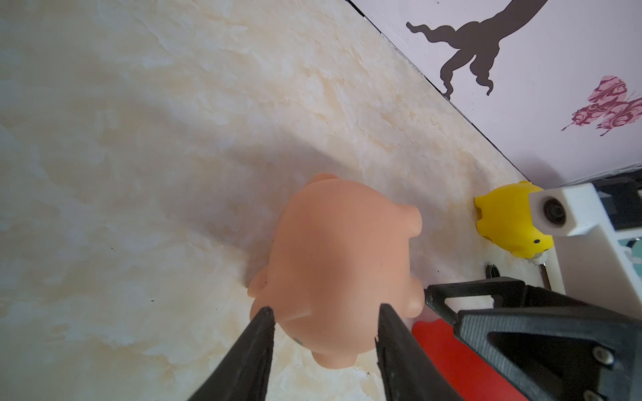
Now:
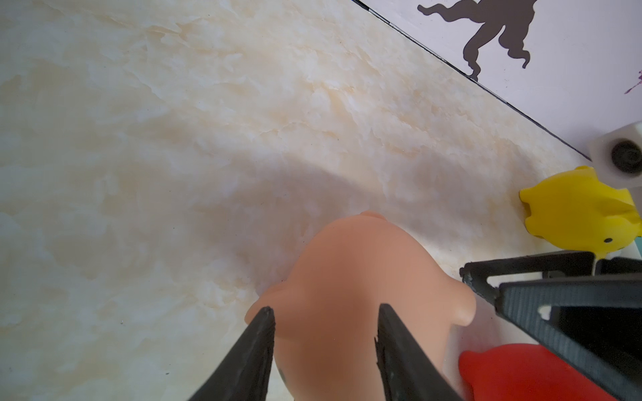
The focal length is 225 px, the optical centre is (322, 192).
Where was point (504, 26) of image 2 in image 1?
[475, 55]
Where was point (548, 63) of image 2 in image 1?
[506, 94]
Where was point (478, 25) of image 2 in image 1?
[455, 50]
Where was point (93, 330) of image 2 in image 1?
[83, 250]
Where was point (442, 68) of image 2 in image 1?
[422, 82]
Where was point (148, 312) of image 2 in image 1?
[139, 242]
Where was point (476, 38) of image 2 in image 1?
[452, 61]
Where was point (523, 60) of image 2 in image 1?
[487, 88]
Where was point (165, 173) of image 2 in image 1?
[165, 119]
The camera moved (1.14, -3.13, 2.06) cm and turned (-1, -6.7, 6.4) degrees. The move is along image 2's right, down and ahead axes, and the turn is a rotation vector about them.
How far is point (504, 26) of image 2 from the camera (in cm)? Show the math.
In image 1: (475, 55)
Lens distortion: small, but non-square pixels can throw off triangulation
Estimated depth ≈ 39.0 cm
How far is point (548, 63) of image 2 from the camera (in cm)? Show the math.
In image 1: (506, 94)
Lens distortion: small, but non-square pixels can throw off triangulation
Estimated depth ≈ 43.2 cm
